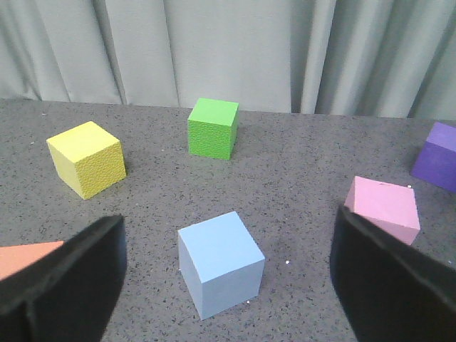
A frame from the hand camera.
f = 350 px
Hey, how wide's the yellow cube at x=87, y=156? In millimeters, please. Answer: 88
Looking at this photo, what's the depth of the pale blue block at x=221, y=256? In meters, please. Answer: 0.301
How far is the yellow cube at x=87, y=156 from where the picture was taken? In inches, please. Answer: 15.6
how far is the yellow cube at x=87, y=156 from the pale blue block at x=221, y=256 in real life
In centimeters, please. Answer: 20.0
